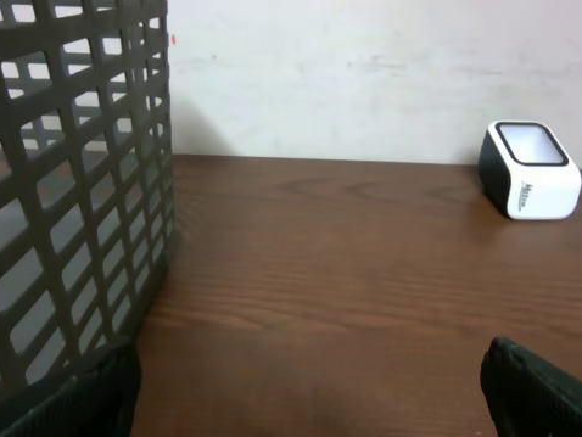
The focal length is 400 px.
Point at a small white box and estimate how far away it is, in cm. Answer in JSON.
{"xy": [530, 173], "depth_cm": 44.8}
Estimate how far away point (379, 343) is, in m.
0.31
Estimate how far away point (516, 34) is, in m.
0.52
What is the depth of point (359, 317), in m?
0.34
